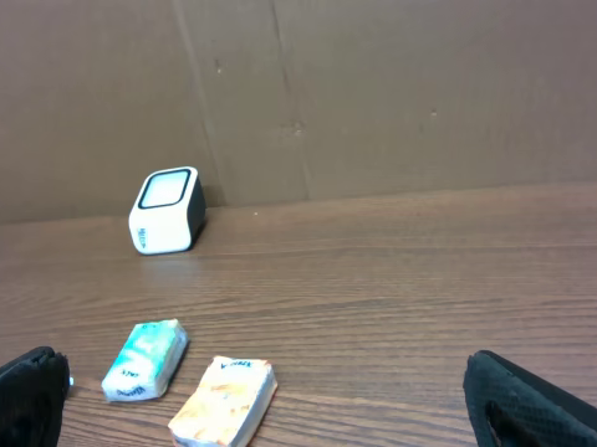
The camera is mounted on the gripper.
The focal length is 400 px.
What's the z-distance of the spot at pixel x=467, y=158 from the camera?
57.3 centimeters
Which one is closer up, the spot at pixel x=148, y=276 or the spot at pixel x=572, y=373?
The spot at pixel x=572, y=373
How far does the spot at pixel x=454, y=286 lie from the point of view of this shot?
40.3 centimeters
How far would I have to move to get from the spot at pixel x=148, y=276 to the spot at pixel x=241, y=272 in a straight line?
13.3 centimeters
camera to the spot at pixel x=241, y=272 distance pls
49.0 centimeters
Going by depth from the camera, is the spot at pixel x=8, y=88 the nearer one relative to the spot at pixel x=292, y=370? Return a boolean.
False
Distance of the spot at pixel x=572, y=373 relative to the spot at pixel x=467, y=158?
34.3 centimeters
